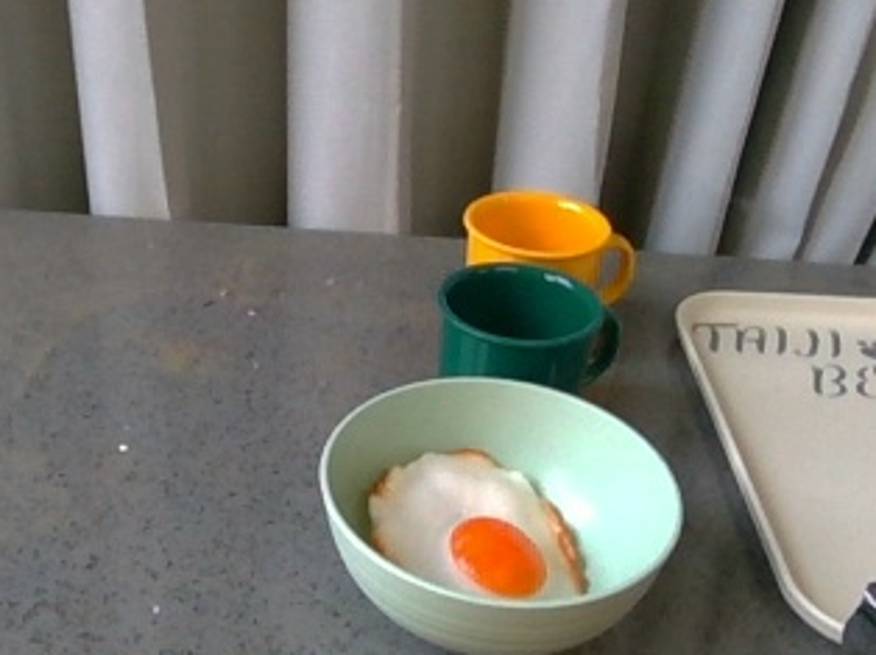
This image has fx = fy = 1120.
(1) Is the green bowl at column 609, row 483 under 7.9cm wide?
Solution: no
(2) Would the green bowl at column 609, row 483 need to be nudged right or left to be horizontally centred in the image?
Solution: left
